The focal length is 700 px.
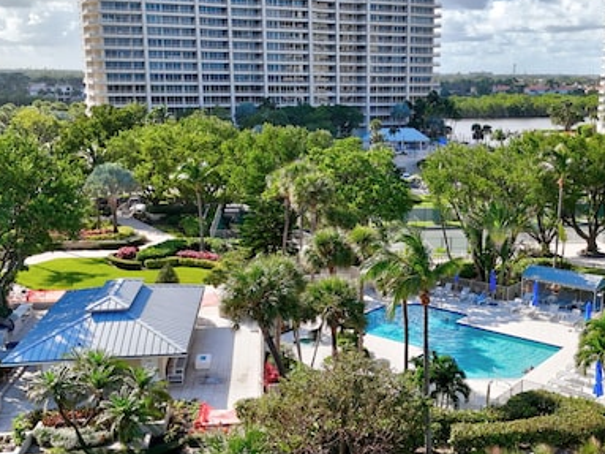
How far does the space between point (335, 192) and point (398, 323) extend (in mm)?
8499

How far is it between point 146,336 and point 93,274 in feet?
64.7

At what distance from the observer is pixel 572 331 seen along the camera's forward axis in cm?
3587

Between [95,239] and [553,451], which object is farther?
[95,239]

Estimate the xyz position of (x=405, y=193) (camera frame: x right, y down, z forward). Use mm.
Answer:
(7015, -2267, 47290)

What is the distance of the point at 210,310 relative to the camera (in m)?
40.9

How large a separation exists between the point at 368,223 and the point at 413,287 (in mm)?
24122

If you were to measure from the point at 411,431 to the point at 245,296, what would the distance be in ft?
27.0

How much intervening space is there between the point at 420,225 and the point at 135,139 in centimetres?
2782

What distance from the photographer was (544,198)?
153 ft

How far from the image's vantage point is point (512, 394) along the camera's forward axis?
27.6m

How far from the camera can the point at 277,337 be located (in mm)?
28733

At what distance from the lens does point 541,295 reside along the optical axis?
40405mm

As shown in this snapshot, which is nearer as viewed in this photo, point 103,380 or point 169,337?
point 103,380

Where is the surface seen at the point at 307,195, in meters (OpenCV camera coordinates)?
(0.30, -1.74, 38.74)

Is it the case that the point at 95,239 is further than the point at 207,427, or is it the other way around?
the point at 95,239

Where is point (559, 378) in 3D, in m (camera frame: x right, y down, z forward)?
(11.25, 6.65, 29.50)

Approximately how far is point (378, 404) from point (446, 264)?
19.9 feet

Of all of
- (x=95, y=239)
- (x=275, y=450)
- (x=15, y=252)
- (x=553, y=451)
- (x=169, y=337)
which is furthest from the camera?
(x=95, y=239)

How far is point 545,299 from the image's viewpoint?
39.9 meters

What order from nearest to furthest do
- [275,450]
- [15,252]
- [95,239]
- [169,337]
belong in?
[275,450] < [169,337] < [15,252] < [95,239]

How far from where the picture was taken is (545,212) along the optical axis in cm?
4896

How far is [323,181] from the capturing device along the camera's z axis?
3897cm
